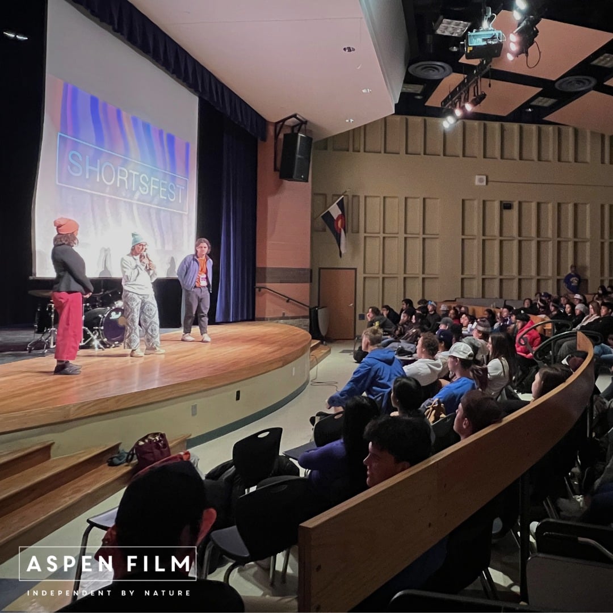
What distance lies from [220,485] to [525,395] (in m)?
3.02

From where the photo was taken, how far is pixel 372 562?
98cm

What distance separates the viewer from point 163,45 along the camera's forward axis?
6230 millimetres

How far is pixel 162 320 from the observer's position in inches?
305

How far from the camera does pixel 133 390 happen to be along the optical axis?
357 cm

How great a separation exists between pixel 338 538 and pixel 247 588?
1.48 metres

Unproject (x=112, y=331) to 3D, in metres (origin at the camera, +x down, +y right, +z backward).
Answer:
(0.27, -2.14, -5.68)

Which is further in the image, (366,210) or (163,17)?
(366,210)

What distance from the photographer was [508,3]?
6.99 metres

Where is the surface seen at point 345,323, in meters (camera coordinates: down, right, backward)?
(0.38, 0.90, -11.80)

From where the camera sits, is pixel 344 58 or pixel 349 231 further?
pixel 349 231

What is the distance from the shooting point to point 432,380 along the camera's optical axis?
3.79 metres

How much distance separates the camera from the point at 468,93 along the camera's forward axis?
967 cm

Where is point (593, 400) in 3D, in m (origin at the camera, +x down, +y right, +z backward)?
(0.61, 1.87, -3.36)

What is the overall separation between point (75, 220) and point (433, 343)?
11.8ft

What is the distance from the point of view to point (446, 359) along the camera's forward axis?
176 inches

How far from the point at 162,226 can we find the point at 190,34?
2358mm

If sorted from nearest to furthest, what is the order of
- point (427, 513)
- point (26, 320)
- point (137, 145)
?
point (427, 513)
point (26, 320)
point (137, 145)

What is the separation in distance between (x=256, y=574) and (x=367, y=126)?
36.4 feet

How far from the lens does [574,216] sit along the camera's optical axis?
12586 millimetres

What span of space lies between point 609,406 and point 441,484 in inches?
100.0

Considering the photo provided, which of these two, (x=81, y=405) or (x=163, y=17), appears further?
(x=163, y=17)

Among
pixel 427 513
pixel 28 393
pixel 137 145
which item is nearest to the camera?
pixel 427 513
